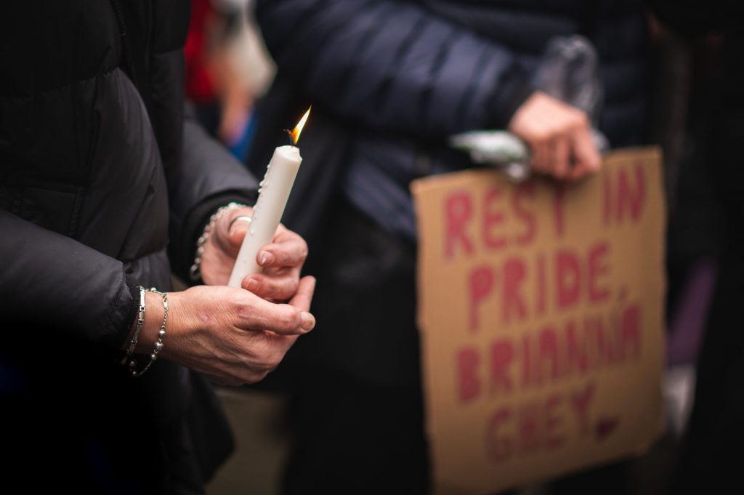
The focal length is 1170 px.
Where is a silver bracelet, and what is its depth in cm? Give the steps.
Pixel: (159, 337)
Opposite edges: (138, 377), (166, 293)
Size in pixels = sqrt((166 - 138)**2 + (377 - 293)**2) = 89 px
Real size ~ 6.8 cm
Distance = focal length * real size / size in pixels = 1170 * 6.8 / 89 = 89.4 cm
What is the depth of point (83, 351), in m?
0.85
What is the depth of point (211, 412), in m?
1.13
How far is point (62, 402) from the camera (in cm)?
84.1
